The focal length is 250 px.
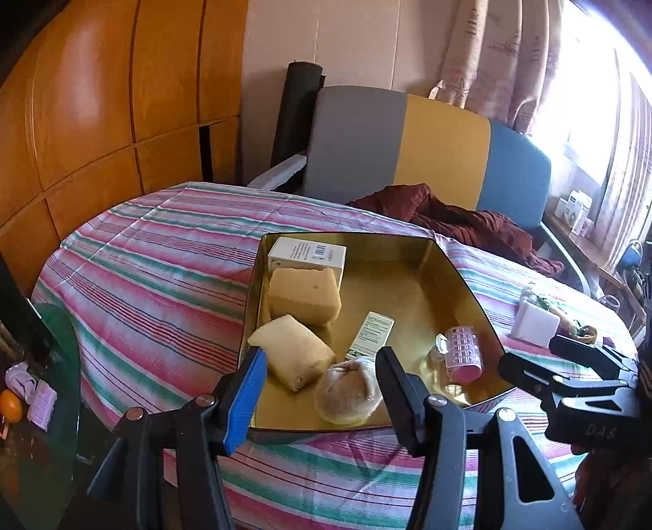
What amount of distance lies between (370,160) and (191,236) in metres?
0.777

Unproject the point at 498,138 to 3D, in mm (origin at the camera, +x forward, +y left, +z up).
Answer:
(718, -746, 613)

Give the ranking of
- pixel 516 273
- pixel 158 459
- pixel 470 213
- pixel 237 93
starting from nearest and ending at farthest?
pixel 158 459, pixel 516 273, pixel 470 213, pixel 237 93

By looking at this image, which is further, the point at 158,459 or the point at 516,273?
the point at 516,273

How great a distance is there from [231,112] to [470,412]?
1.470 metres

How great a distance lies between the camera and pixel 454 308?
0.320m

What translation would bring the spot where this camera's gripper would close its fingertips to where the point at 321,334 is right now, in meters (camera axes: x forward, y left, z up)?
(0.162, -0.001, -0.024)

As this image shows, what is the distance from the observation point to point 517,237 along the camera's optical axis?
0.546 metres

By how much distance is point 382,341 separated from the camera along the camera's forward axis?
0.242m

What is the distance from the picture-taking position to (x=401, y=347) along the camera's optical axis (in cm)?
28.4

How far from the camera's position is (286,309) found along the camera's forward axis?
0.898 feet

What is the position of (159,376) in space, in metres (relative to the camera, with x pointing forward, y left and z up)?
(0.223, 0.179, -0.102)

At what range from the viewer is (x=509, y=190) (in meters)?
0.790

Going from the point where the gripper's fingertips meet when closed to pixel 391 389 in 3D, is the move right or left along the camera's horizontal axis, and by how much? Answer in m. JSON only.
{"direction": "right", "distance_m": 0.028}

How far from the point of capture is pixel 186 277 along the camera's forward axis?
34.9 centimetres

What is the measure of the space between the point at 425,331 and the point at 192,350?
0.949 ft

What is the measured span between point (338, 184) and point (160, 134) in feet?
2.525

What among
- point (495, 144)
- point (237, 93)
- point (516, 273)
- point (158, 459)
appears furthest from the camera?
point (237, 93)

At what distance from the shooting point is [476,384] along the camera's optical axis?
237 millimetres

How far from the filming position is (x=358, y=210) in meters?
0.548

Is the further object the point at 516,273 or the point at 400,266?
the point at 516,273

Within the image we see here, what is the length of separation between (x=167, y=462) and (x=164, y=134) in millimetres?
1032

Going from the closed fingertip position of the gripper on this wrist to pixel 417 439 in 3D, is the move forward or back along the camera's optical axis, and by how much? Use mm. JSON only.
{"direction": "back", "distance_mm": 68}

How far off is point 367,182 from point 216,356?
91.9 cm

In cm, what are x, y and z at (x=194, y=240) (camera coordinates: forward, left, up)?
(42.5, 23.9, 8.2)

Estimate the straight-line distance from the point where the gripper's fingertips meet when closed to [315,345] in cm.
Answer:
10.3

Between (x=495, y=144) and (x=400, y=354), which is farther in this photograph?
(x=495, y=144)
